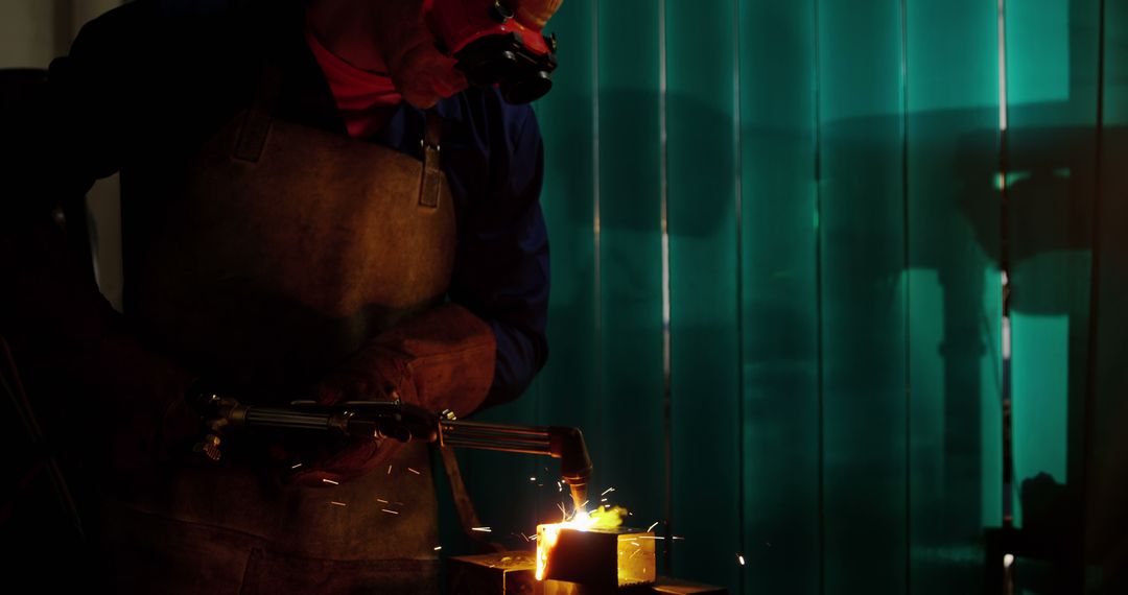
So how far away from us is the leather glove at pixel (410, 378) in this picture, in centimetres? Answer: ~170.1 cm.
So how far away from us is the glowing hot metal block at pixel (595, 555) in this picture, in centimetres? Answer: ~143.1 cm.
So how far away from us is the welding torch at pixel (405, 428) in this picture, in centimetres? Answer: ~143.0 cm.
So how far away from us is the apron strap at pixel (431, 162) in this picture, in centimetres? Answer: ~178.7 cm.
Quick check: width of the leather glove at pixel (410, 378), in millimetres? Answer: ~145 mm.
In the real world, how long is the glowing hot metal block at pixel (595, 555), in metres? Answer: ~0.122 m.
